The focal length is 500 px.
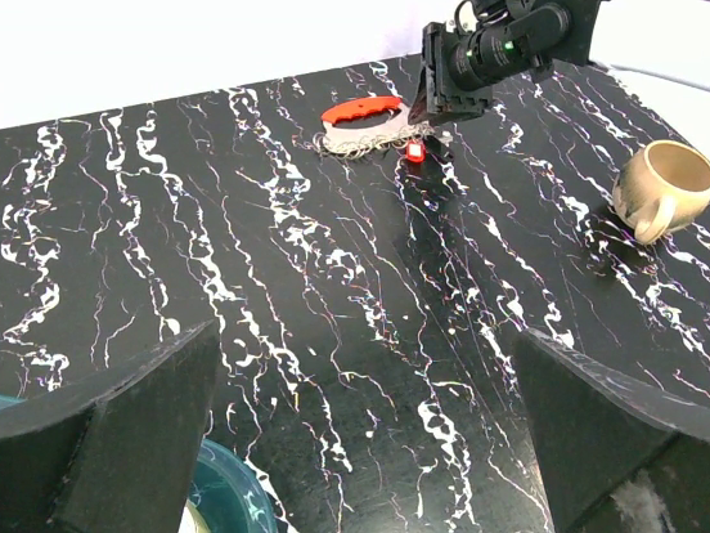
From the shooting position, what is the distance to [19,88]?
594 mm

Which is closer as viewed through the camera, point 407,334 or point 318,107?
point 407,334

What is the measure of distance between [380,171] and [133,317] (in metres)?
0.329

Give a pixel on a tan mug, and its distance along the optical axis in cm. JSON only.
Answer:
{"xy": [664, 189], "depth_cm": 53.7}

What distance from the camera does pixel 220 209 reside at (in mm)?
574

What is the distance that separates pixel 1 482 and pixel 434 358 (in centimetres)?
44.6

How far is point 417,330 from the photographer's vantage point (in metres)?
0.507

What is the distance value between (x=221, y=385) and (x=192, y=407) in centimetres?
35.1

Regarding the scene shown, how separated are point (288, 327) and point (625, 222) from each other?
1.391ft

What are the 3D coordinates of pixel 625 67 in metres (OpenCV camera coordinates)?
(0.220, -0.162, 0.397)

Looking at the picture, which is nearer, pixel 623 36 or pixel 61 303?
pixel 623 36

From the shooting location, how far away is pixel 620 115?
0.749 meters

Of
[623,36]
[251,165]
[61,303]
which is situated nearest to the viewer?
[623,36]

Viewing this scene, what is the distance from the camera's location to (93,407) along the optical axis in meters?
0.085

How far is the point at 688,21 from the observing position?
34.8 cm

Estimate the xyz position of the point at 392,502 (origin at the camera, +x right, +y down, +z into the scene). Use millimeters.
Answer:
(32, 197, 412)

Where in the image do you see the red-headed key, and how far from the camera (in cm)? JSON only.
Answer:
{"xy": [416, 152], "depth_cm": 64.2}

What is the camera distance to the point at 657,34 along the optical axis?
0.367 m

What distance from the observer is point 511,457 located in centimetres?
44.1
